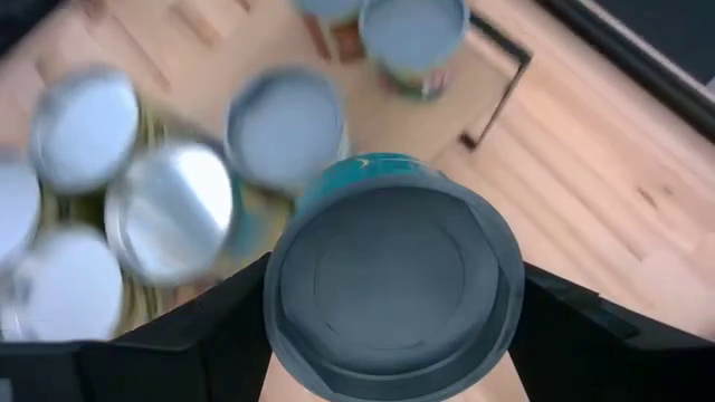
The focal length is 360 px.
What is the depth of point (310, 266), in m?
0.090
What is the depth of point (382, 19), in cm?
22.4
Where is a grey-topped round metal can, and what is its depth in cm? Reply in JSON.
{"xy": [286, 140], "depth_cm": 18.7}
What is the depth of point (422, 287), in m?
0.094
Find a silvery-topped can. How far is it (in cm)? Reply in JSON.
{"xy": [20, 206], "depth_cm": 18.7}
